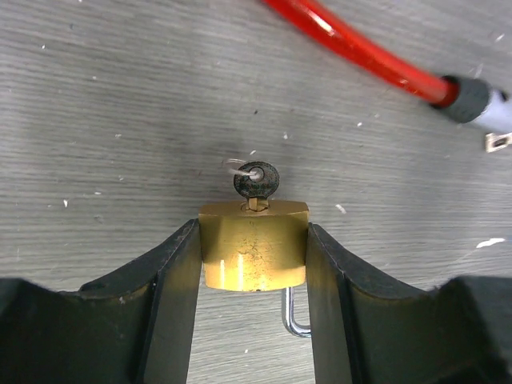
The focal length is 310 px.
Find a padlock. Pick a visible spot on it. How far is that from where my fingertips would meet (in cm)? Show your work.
Where the fingertips would meet: at (251, 229), depth ≈ 14.9 cm
Padlock: at (254, 238), depth ≈ 13.0 cm
Forward = object depth - fingertip depth = 13.0 - 14.9 = -1.9 cm
Right of the fingertips ≈ 0.2 cm
Down from the fingertips ≈ 0.1 cm
Total distance = √(forward² + right² + down²) = √((-1.9)² + 0.2² + 0.1²) = 1.9 cm
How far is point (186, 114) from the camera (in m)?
0.136
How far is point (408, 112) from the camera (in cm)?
18.0
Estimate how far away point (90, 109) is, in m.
0.123
